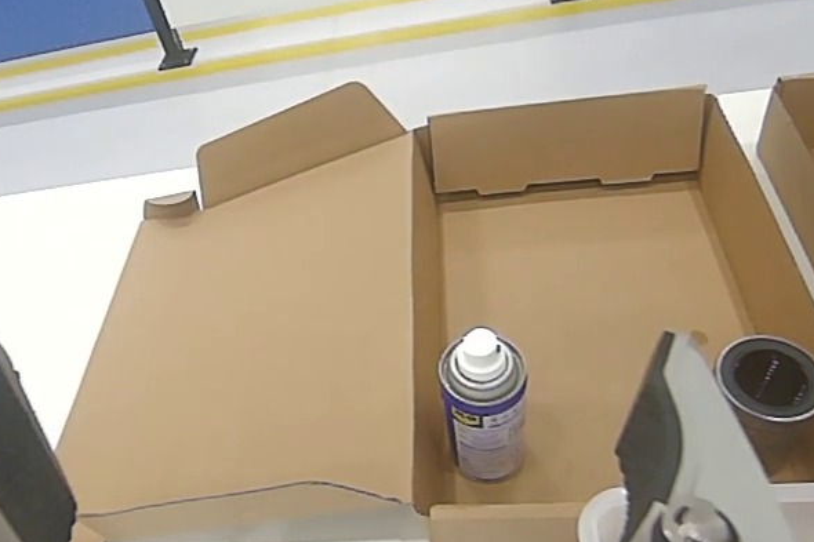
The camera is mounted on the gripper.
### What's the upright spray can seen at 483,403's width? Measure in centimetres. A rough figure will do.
Roughly 4 centimetres.

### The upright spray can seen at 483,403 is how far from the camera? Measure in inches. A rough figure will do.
Roughly 13 inches.

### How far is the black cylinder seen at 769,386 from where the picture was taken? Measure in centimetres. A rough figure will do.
Roughly 33 centimetres.

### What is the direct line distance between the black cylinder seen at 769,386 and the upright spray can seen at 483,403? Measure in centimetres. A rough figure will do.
Roughly 15 centimetres.

